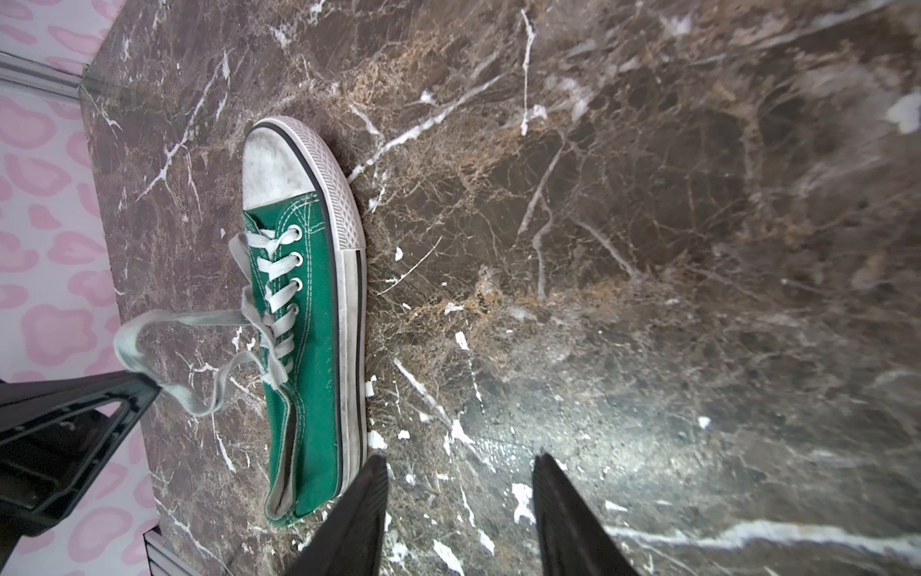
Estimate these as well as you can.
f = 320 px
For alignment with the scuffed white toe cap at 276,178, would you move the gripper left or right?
left
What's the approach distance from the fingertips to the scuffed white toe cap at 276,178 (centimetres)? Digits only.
15.5
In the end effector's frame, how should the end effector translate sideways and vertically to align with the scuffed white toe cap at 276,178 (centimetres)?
left: 11.5; up: 5.3
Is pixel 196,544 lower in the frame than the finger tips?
yes
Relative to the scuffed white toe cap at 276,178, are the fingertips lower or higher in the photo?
lower
